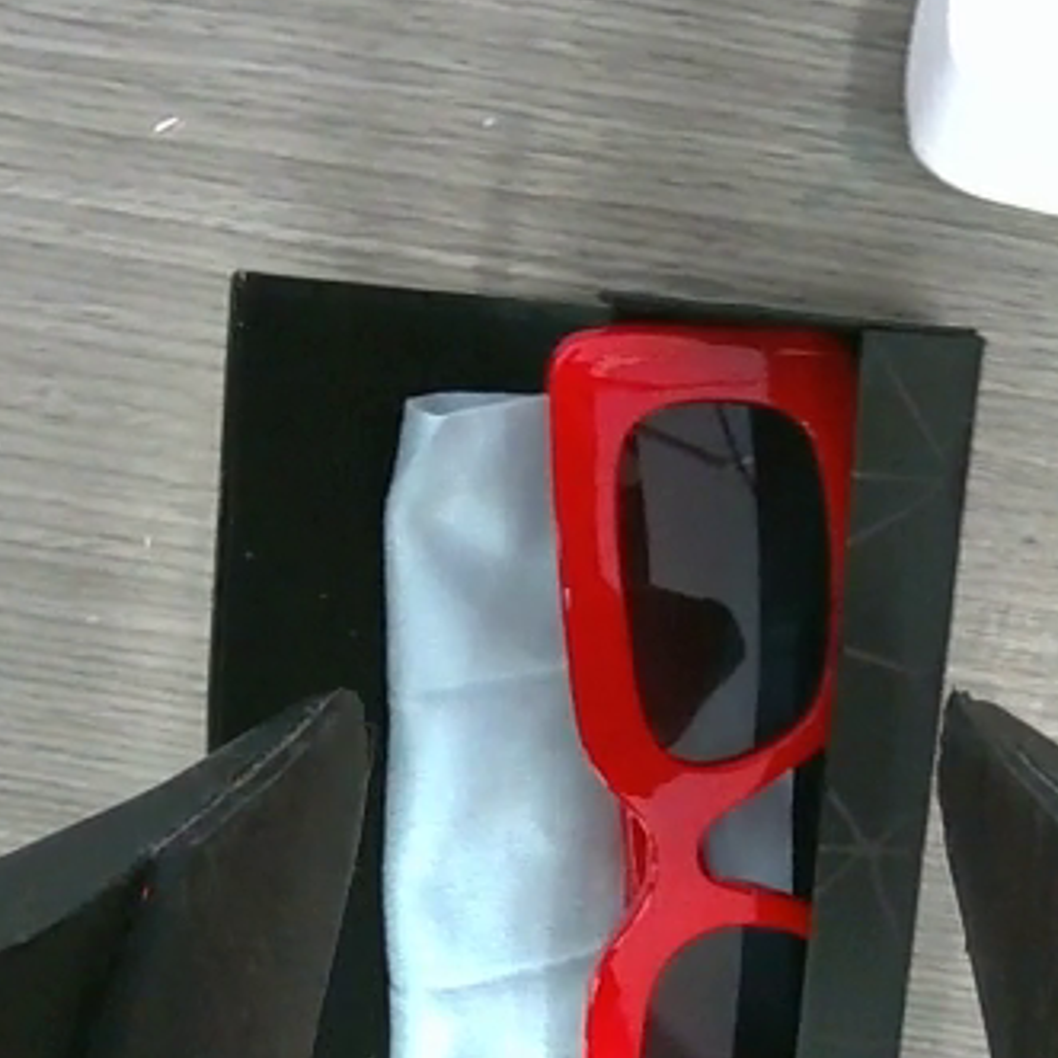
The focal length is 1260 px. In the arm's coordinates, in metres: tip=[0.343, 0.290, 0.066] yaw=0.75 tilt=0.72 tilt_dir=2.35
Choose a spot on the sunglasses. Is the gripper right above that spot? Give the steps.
Sunglasses: at (707, 615)
Spot straight below the gripper: (653, 690)
Offset right in the image ≈ 0.007 m
Offset up in the image ≈ 0.009 m
Image right, in the arm's axes = (cos(yaw), sin(yaw)) = (cos(0.75), sin(0.75)) = (0.732, 0.682)
Image up, in the arm's axes = (-sin(yaw), cos(yaw)) = (-0.682, 0.732)
Move = offset right × image right + offset up × image up = 0.007 × (0.732, 0.682) + 0.009 × (-0.682, 0.732) = (-0.001, 0.011) m
Goal = tip + move = (0.343, 0.290) + (-0.001, 0.011) = (0.342, 0.301) m
Length of the move = √((-0.001)² + 0.011²) = 0.011 m
Lined up (within 0.02 m)? 0.011 < 0.02, so yes
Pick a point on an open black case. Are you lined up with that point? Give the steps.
Open black case: at (305, 503)
Spot straight below the gripper: (653, 690)
Offset right in the image ≈ -0.043 m
Offset up in the image ≈ 0.025 m
Image right, in the arm's axes = (cos(yaw), sin(yaw)) = (cos(0.75), sin(0.75)) = (0.732, 0.682)
Image up, in the arm's axes = (-sin(yaw), cos(yaw)) = (-0.682, 0.732)
Move = offset right × image right + offset up × image up = -0.043 × (0.732, 0.682) + 0.025 × (-0.682, 0.732) = (-0.049, -0.011) m
Goal = tip + move = (0.343, 0.290) + (-0.049, -0.011) = (0.294, 0.279) m
Length of the move = √((-0.049)² + (-0.011)²) = 0.050 m
Lined up (within 0.02 m)? 0.050 ≥ 0.02, so no
